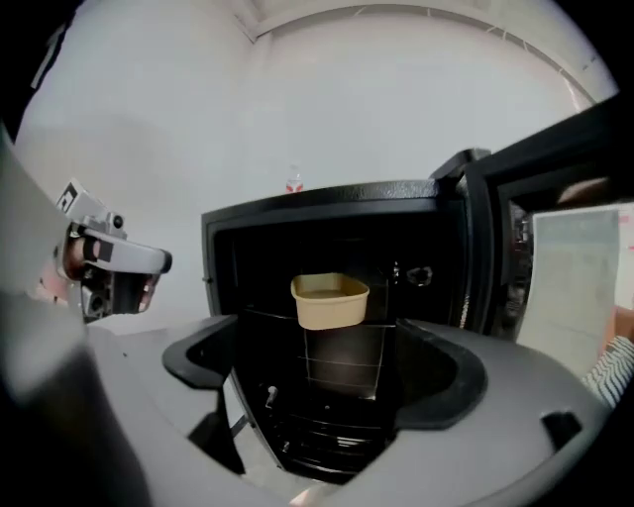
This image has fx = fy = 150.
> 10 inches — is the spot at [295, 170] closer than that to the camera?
No.
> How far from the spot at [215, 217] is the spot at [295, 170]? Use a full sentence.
The estimated distance from the spot at [215, 217] to the spot at [295, 170] is 15.5 inches.
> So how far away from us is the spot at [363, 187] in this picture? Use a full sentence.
The spot at [363, 187] lies at roughly 5.8 inches from the camera.
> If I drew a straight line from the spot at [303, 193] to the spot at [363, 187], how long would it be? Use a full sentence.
As the crow flies, the spot at [303, 193] to the spot at [363, 187] is 2.6 inches.
